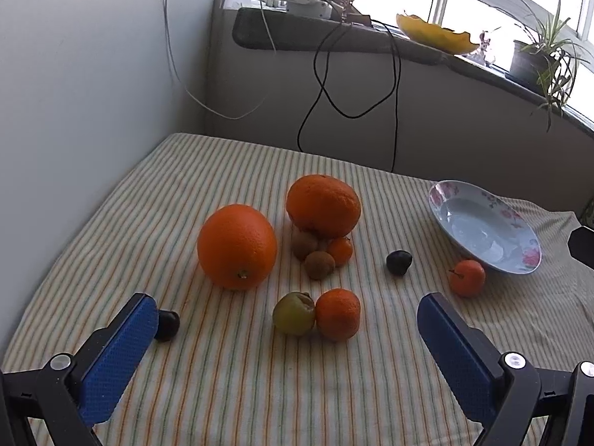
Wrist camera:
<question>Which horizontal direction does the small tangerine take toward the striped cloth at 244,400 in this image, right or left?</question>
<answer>left</answer>
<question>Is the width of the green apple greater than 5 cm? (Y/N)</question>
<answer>N</answer>
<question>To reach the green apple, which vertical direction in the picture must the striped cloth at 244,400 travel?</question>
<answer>up</answer>
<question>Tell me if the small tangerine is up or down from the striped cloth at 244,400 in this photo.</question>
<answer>up</answer>
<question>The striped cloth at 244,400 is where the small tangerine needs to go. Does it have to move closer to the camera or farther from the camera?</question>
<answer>closer</answer>
